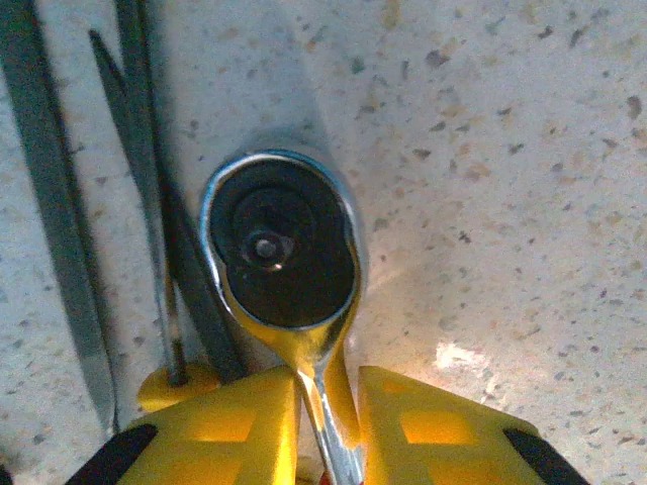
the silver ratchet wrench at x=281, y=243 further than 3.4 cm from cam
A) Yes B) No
A)
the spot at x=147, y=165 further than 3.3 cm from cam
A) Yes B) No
A)
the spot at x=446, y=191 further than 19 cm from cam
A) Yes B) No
B)
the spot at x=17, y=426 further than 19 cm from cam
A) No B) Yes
A)
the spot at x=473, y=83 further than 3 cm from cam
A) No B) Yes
B)
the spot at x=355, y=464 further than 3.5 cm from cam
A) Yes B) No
A)
